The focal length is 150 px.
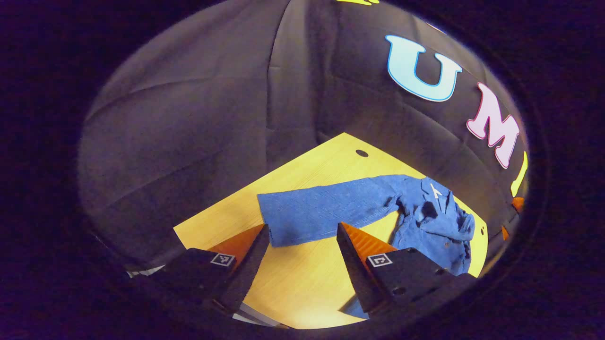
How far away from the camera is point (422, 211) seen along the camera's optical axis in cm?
30.0

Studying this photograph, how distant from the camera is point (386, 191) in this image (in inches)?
14.15

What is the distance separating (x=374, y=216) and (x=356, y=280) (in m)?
0.248

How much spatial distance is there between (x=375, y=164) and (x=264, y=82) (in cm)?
52.9

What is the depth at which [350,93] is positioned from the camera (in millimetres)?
500

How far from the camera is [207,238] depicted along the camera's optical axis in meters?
0.226

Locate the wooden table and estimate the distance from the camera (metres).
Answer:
(303, 288), 0.171 metres

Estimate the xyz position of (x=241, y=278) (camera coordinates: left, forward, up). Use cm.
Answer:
(3.8, 6.6, -7.4)

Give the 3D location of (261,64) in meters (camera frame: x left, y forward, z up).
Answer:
(0.153, 0.405, 0.463)

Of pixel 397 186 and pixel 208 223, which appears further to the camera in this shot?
pixel 397 186

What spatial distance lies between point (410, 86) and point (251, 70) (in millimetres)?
575

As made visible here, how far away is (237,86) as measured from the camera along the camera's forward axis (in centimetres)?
41.4

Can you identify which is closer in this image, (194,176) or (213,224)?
(213,224)

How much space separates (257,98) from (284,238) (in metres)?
0.534

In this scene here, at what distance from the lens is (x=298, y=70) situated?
0.482 metres

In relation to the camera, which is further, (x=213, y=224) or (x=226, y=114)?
(x=226, y=114)

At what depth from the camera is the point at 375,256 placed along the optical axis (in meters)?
0.078

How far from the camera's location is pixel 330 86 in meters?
0.529

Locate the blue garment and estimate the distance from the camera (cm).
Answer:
(426, 222), 26.4 cm
